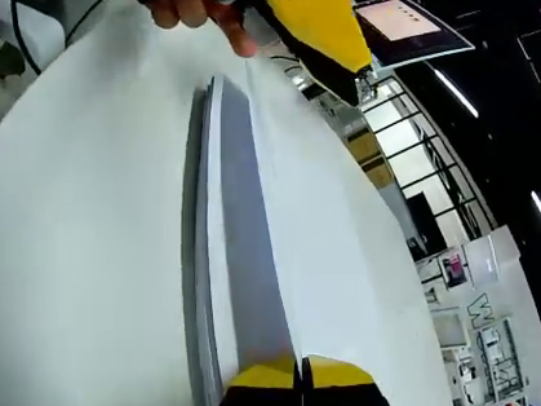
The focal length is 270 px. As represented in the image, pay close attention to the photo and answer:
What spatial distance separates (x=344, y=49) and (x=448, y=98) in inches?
241.54

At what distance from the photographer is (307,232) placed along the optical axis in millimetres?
239

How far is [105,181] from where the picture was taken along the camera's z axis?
103 millimetres

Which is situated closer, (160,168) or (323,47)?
(323,47)

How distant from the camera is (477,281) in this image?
2314mm

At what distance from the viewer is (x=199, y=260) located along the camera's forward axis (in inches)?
4.49

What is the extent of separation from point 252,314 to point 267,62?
1.541 ft

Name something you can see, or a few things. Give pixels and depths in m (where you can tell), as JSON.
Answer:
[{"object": "tabletop", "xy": [54, 270]}, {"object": "sheet", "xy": [248, 257], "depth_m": 0.130}]

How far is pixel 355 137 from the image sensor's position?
223.51 inches

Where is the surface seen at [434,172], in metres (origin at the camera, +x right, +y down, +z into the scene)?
(3.459, -0.755, 5.055)

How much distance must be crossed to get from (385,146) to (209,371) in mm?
6206

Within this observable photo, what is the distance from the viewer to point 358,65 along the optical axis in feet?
0.300

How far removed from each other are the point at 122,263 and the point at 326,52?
11.2 centimetres

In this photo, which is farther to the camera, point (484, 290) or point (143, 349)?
point (484, 290)

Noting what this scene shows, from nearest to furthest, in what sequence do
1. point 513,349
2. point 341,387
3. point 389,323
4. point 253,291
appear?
point 341,387 → point 253,291 → point 389,323 → point 513,349

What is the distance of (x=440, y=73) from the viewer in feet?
12.768

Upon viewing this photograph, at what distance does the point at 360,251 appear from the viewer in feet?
1.198

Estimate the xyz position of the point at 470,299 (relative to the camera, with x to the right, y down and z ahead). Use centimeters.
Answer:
(369.6, 168.7, 380.9)
